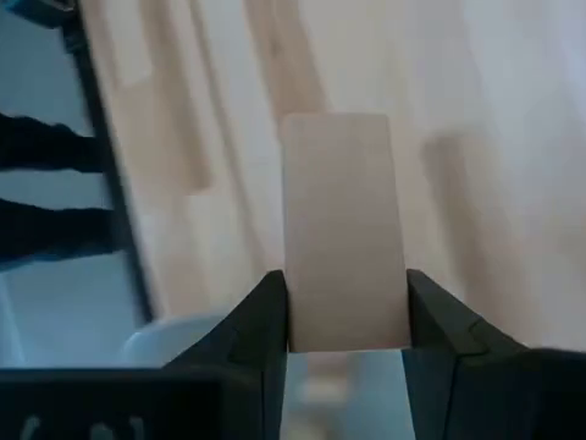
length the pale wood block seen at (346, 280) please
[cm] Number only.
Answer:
6.3
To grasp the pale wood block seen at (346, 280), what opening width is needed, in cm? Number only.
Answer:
2.9
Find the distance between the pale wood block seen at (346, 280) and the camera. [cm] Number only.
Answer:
9.7
